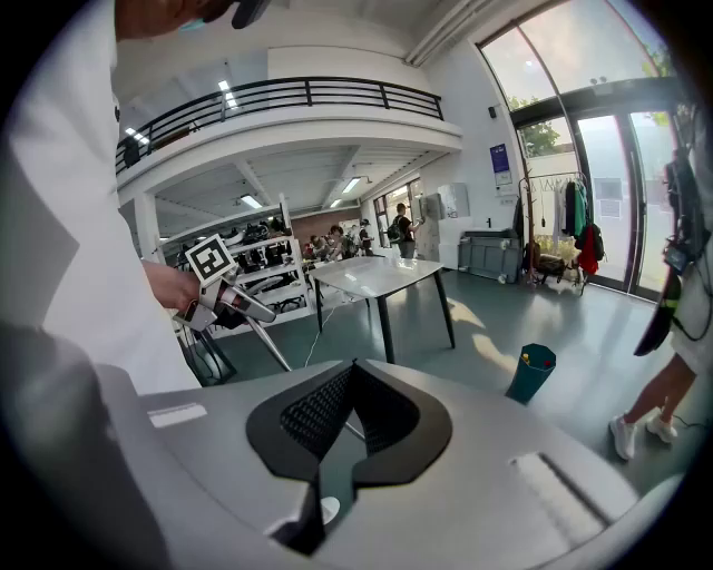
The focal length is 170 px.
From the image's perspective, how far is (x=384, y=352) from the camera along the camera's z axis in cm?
133.0

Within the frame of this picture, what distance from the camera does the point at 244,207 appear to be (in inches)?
160.55

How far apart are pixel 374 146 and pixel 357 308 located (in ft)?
9.249

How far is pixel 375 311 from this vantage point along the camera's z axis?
2.060m

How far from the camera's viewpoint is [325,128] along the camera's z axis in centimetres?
170.6

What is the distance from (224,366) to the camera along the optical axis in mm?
1358

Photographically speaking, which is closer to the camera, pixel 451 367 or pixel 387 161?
pixel 451 367

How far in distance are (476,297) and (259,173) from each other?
4033 mm

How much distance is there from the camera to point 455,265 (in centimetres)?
287.2

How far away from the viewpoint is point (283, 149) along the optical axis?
5.805 feet

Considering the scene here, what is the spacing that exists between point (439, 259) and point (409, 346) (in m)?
2.510

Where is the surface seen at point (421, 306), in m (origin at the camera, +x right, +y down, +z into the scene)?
(0.778, 0.326, 1.948)

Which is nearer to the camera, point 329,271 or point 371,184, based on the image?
point 329,271

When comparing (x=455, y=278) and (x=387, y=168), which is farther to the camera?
(x=387, y=168)

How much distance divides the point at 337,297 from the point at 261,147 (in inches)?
92.57

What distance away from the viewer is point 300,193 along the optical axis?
428.8 centimetres

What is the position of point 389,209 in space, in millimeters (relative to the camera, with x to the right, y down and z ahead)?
(949, -2049, 4707)
